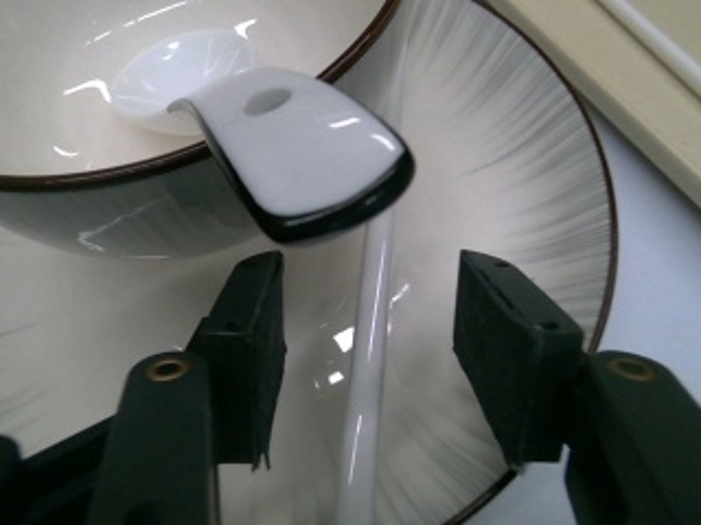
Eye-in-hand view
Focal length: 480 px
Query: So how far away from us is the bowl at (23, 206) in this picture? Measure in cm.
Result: It's 7.1 centimeters away.
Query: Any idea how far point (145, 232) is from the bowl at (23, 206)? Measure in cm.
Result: That's roughly 1.9 centimeters.
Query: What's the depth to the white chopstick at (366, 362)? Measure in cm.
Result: About 11.9 centimeters.
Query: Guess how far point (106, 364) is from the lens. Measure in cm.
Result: Roughly 12.2 centimeters from the viewpoint.
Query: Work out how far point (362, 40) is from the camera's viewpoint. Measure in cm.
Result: 7.5 centimeters or so.
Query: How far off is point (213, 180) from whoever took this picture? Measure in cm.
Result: It's 7.2 centimeters away.
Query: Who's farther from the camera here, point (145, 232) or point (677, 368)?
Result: Point (677, 368), by depth.
